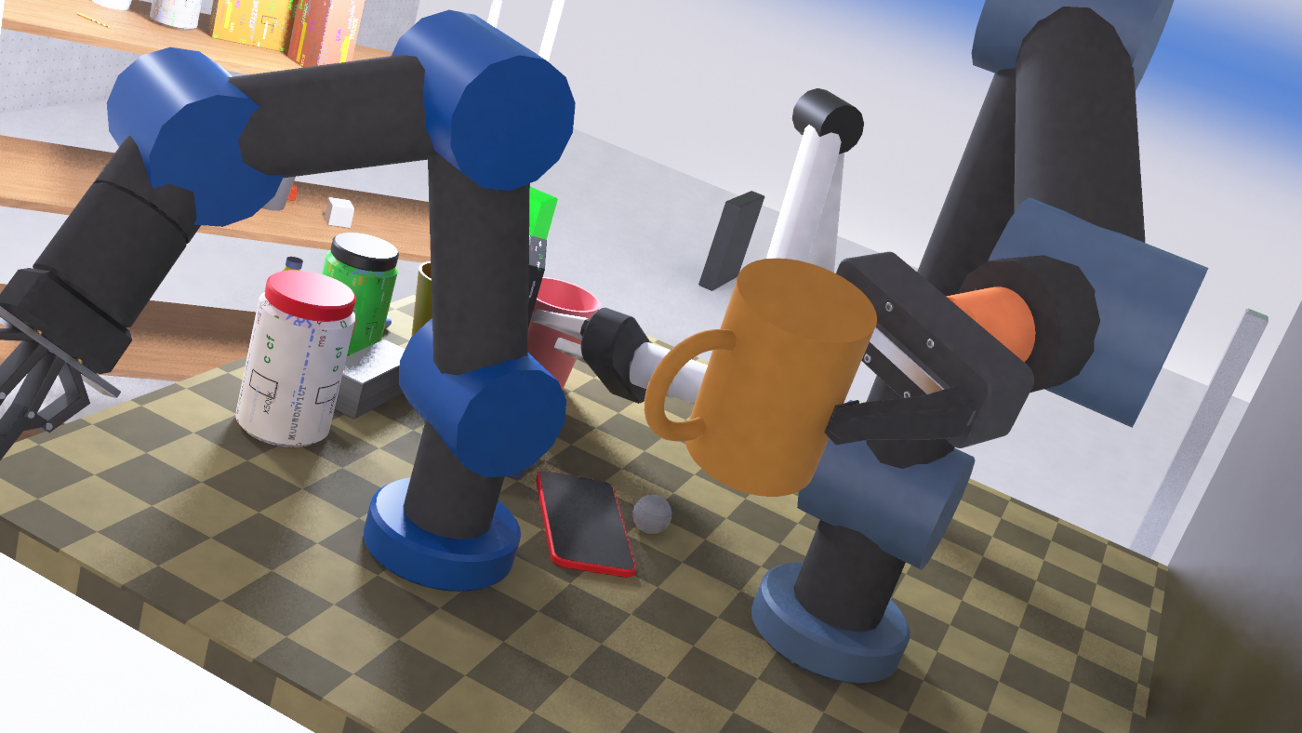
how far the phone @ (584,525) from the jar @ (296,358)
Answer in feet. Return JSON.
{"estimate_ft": 1.0}
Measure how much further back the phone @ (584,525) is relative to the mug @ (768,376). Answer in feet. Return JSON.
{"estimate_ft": 2.0}
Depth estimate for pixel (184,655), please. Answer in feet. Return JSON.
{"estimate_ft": 3.3}
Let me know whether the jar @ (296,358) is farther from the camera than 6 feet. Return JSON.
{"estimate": false}
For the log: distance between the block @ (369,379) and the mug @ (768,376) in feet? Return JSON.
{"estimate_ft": 2.4}
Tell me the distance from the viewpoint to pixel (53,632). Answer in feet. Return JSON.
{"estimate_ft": 7.2}
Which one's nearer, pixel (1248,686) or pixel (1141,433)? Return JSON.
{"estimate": "pixel (1248,686)"}
